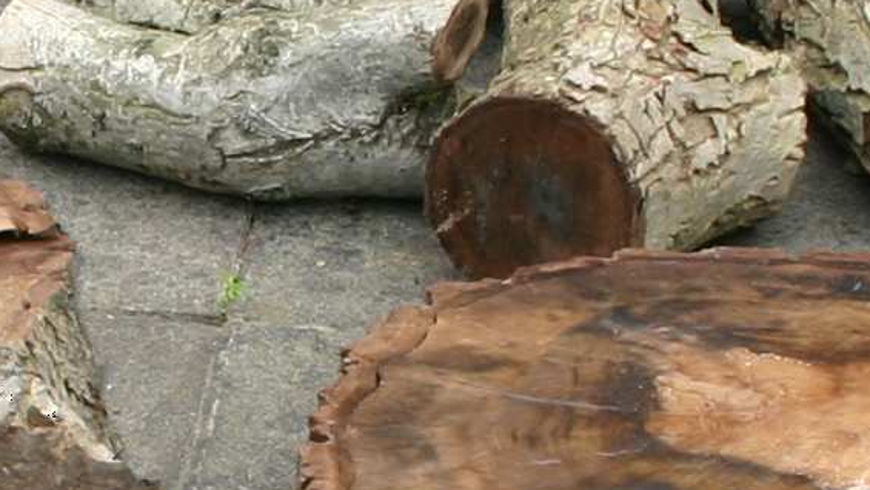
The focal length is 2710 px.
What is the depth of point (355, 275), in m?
4.72
